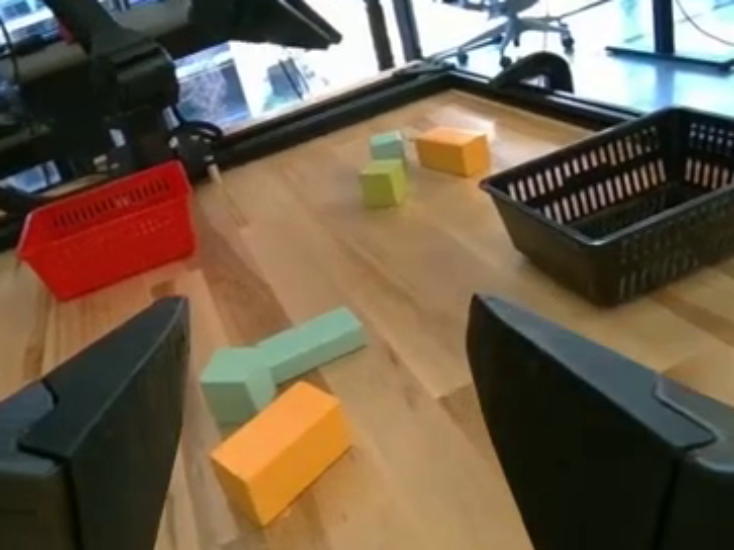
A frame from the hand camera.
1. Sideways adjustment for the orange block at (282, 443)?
0.3 in to the left
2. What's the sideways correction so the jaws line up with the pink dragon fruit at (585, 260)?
I can't find the pink dragon fruit in this picture.
